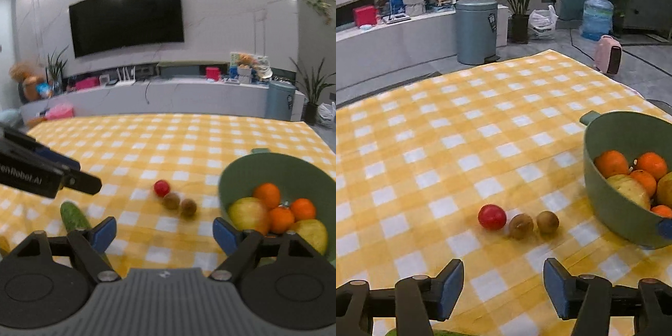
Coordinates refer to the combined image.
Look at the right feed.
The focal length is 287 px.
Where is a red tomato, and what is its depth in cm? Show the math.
Pixel: (491, 216)
Opposite edges: (480, 210), (505, 225)
Size in the image = sqrt((505 - 480)**2 + (225 - 210)**2) = 29 px
Real size ~ 3.3 cm
Distance from the camera = focal length * real size / size in the image = 287 * 3.3 / 29 = 32.7 cm
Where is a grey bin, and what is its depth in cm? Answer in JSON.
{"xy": [476, 31], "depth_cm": 146.3}
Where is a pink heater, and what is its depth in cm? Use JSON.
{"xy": [608, 54], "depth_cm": 150.2}
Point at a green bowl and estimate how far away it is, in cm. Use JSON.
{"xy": [604, 202], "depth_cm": 28.7}
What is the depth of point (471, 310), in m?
0.259
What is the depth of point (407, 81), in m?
1.484
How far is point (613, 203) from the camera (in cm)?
27.3
